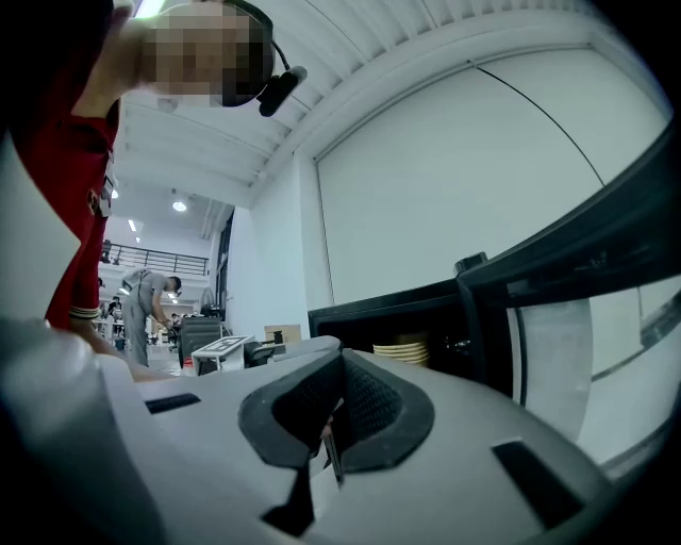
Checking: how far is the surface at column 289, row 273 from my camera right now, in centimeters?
121.7 cm

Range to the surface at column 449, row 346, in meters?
0.226 m

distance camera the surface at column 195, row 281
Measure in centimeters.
488.2 cm

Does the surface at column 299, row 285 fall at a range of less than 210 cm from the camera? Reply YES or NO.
YES

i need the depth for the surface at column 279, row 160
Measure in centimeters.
161.4 cm

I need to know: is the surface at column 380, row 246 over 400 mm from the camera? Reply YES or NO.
YES

